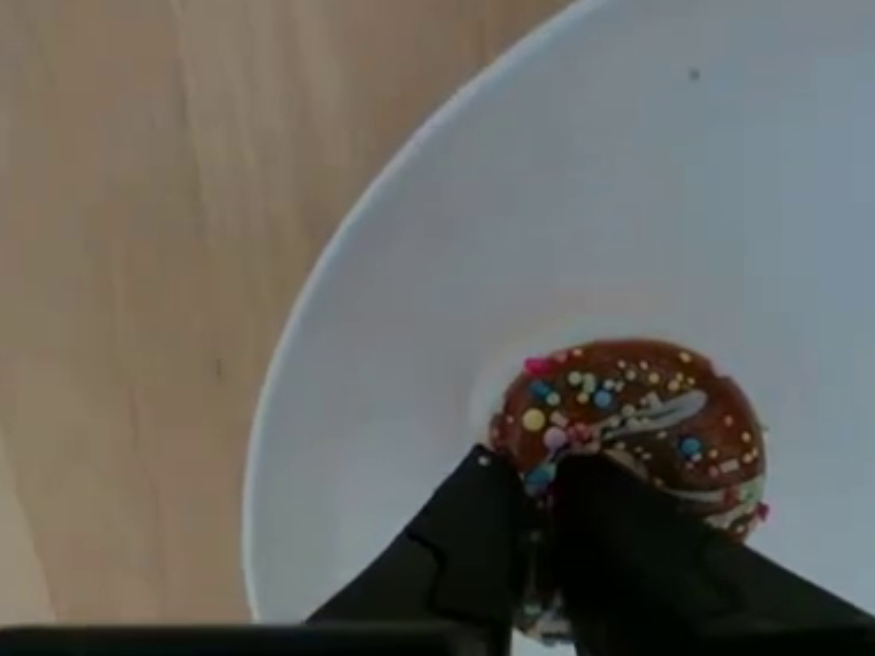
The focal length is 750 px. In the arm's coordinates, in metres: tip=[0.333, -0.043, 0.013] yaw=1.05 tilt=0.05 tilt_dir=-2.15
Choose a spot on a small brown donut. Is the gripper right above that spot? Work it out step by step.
Small brown donut: pixel (637, 425)
Going straight down, the gripper lands at: (522, 406)
Gap right in the picture ~ 0.014 m
Gap up in the picture ~ 0.009 m, after correcting for the viewing angle (in raw pixels, the point is below the landing spot)
Picture right, in the arm's axes = (cos(yaw), sin(yaw)) = (cos(1.05), sin(1.05)) = (0.498, 0.867)
Picture up, in the arm's axes = (-sin(yaw), cos(yaw)) = (-0.867, 0.498)
Move = gap right * picture right + gap up * picture up = 0.014 * (0.498, 0.867) + 0.009 * (-0.867, 0.498) = (-0.001, 0.017) m
Goal = tip + move = (0.333, -0.043) + (-0.001, 0.017) = (0.332, -0.026) m
Length of the move = sqrt((-0.001)**2 + 0.017**2) = 0.017 m
Lined up (within 0.02 m)? 0.017 < 0.02, so yes
